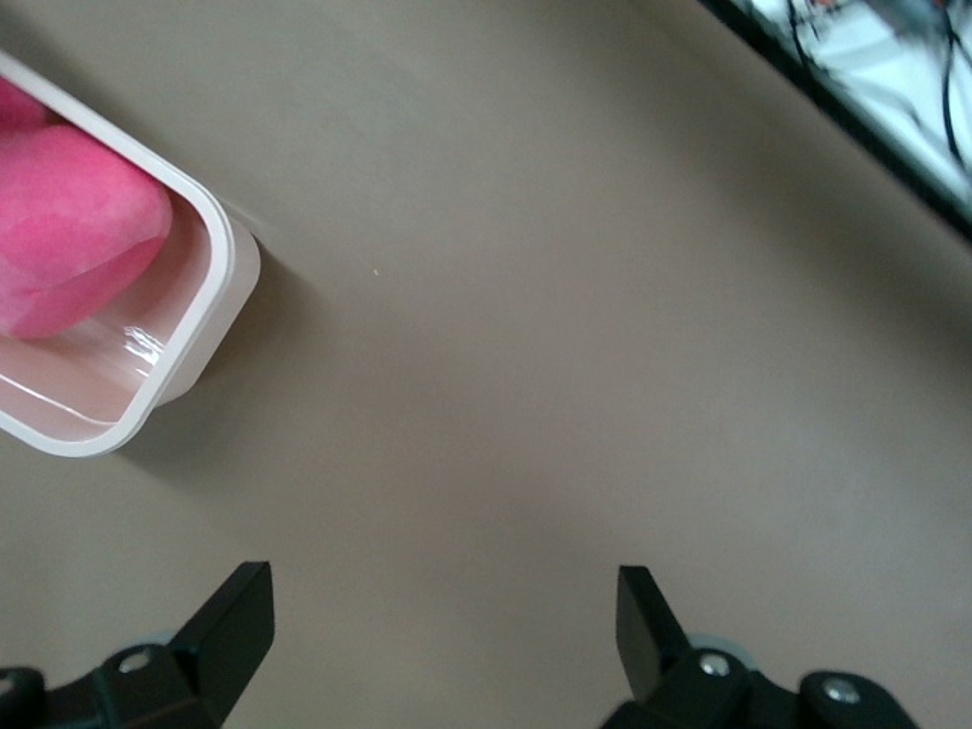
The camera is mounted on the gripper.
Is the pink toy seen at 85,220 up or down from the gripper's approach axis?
up
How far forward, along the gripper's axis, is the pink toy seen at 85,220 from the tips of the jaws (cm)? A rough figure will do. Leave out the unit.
30
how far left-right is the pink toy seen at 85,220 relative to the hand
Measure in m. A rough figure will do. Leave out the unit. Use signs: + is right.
-0.30
